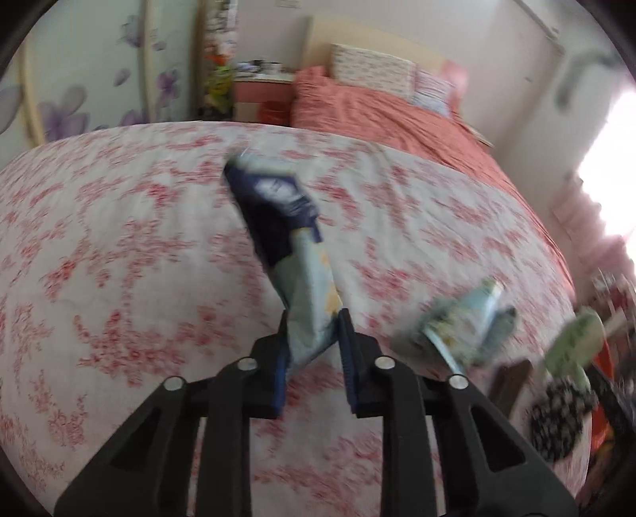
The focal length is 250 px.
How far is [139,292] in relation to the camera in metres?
0.12

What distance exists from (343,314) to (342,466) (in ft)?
0.28

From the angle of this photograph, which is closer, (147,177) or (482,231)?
(147,177)

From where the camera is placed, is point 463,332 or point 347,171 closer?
point 463,332

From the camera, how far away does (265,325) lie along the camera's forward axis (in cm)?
13.5

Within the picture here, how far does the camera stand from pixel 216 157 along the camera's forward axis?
22.0cm

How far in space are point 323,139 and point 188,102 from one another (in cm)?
197.5

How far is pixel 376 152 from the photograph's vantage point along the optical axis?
0.28m

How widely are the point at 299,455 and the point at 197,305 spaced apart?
0.10 meters

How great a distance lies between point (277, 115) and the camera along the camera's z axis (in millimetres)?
1431

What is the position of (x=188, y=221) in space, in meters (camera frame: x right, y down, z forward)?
(-0.097, -0.029, 0.166)

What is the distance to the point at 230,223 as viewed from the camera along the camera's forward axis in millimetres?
173

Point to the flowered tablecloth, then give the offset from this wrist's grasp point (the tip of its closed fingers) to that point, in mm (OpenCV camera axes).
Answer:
[119, 239], offset (-150, -51, 12)

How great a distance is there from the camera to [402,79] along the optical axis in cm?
145.2

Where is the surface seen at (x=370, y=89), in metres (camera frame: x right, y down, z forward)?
(0.399, -1.262, 1.466)

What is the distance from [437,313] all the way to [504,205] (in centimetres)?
33.2

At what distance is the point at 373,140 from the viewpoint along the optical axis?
90.6 cm

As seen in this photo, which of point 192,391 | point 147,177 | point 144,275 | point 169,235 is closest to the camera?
point 192,391
